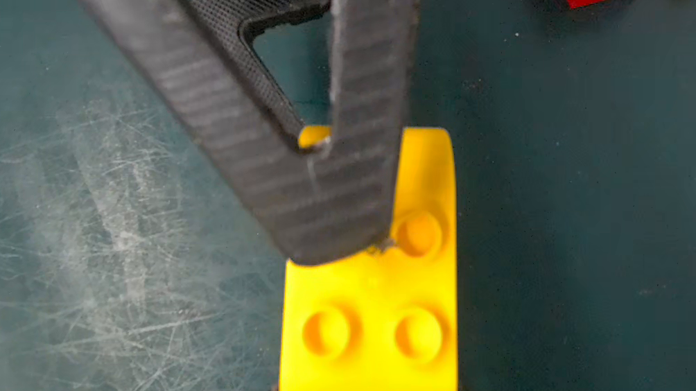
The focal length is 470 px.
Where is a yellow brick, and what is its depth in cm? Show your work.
Position in the image: (369, 309)
Opposite edges: (285, 286), (456, 293)
Size in pixels = √((456 − 285)² + (293 − 286)²) = 171 px
Actual size ≈ 3.3 cm
Distance from the camera = focal length × actual size ÷ size in pixels = 470 × 3.3 ÷ 171 = 9.1 cm
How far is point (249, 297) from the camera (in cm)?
18.5
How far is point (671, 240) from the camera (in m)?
0.20
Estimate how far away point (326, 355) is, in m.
0.09
